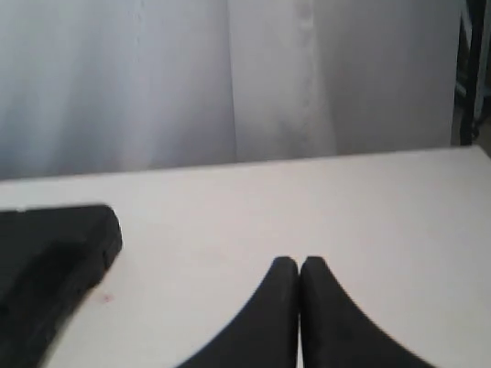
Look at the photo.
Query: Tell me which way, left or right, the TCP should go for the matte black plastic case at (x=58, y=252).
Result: left
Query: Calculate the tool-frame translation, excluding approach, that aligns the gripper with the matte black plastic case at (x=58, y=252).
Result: left by 22.8 centimetres, down by 14.0 centimetres
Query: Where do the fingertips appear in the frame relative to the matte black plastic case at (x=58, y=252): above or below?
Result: below
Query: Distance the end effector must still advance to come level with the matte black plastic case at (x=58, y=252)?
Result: 30.0 centimetres
